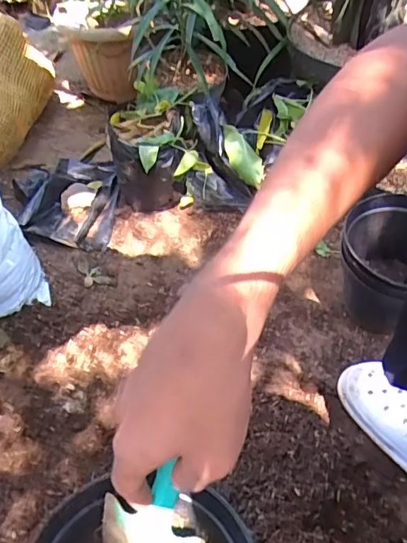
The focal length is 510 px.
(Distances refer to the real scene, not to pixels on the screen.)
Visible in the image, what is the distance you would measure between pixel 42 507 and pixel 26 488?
78 millimetres

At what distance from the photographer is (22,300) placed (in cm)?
85.9

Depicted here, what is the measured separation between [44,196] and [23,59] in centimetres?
34.7

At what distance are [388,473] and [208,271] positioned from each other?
51.7 centimetres

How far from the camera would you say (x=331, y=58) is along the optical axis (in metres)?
0.954

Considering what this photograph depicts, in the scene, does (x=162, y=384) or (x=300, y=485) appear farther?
(x=300, y=485)

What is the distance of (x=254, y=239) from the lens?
276 millimetres

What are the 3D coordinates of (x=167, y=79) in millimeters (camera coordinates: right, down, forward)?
(-78, -419, 1094)

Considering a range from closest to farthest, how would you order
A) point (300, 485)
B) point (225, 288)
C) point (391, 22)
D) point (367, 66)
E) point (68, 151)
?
point (225, 288)
point (367, 66)
point (300, 485)
point (391, 22)
point (68, 151)

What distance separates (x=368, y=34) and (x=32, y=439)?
0.920 metres

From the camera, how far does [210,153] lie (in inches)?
39.08

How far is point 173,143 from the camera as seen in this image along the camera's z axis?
921mm

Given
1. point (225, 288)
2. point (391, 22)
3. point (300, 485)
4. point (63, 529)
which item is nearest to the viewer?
point (225, 288)

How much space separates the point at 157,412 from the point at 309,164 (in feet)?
0.531

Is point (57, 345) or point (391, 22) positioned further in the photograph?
point (391, 22)

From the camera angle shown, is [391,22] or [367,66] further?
[391,22]

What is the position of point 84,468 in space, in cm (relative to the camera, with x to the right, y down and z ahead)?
(-14.5, 23.9, 63.6)

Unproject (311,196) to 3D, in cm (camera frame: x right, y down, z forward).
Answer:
(6.1, -4.2, 28.4)

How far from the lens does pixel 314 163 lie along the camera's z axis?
29.3 cm

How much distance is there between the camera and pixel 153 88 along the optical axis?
995 mm

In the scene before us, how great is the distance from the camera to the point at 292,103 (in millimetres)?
957

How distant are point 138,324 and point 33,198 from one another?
336 mm

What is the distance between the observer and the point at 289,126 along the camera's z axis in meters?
0.952
